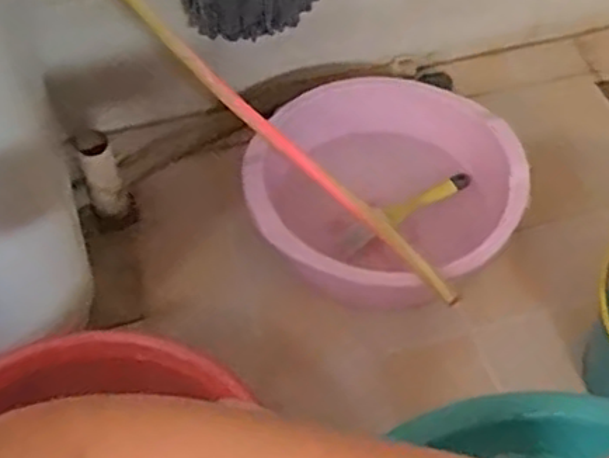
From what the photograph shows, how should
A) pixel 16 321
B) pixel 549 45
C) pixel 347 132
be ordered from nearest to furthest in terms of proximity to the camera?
pixel 16 321, pixel 347 132, pixel 549 45

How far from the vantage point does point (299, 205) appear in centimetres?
137.2

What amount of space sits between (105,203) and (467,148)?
1.824 ft

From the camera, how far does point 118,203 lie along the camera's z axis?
1.303 m

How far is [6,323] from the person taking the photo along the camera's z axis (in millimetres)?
923

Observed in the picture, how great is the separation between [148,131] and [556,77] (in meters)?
0.768

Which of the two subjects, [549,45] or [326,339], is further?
[549,45]

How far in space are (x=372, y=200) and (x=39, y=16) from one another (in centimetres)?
56.4

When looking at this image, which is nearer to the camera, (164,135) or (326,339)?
(326,339)

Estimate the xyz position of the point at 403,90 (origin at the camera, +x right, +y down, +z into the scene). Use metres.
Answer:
(0.149, -0.208, 1.275)

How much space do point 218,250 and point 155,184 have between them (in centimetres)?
19.1

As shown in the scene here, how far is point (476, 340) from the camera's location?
4.081 ft

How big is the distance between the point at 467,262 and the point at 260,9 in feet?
1.517

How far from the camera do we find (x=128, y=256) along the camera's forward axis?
1289 mm

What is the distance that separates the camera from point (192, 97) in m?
1.423

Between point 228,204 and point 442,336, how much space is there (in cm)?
38.9

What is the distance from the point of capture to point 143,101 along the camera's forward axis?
139.7 centimetres

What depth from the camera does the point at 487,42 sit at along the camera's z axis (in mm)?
1592

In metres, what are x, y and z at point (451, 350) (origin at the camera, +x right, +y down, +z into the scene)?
(0.215, 0.178, 1.251)

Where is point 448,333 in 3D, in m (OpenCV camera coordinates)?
(0.210, 0.153, 1.248)

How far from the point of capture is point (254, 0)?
1198 mm

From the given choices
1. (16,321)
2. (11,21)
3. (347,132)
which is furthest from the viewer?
(347,132)

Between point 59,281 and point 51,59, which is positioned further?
point 51,59
